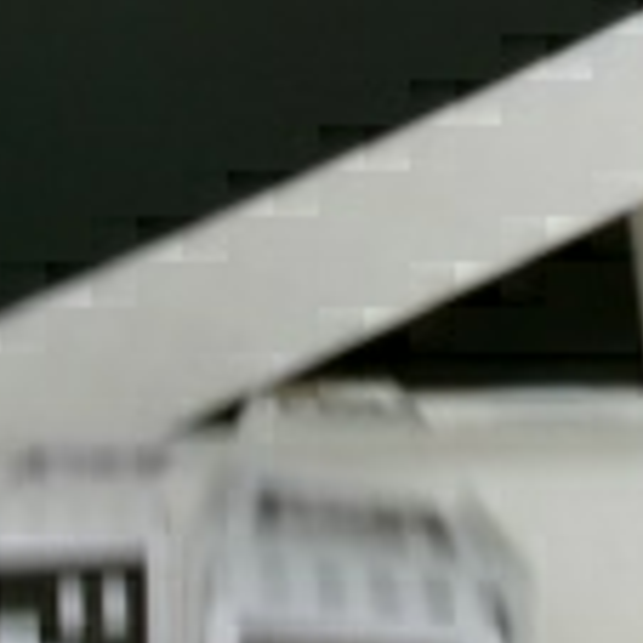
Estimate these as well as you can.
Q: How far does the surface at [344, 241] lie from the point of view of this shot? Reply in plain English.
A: The scene depth at the surface at [344, 241] is 17.5 centimeters.
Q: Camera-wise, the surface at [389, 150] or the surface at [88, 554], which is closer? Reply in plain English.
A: Between the surface at [389, 150] and the surface at [88, 554], the one closer to the camera is the surface at [88, 554].
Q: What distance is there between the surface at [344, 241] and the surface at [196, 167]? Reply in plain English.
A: A straight line from the surface at [344, 241] to the surface at [196, 167] would be 4.5 centimeters long.
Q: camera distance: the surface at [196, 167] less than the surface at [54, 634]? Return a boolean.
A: False
